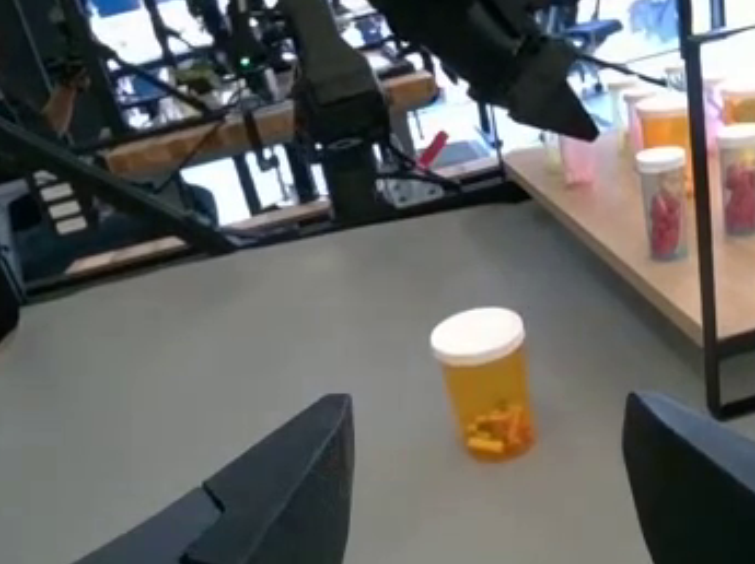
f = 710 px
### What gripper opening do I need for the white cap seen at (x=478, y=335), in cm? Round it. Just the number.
4

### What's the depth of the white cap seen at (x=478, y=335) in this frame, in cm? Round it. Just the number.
34

